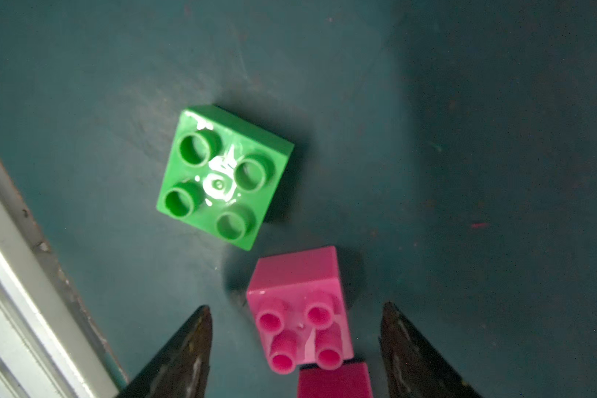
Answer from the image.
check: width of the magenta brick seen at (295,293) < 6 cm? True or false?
true
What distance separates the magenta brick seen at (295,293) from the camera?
approximately 8.0 cm
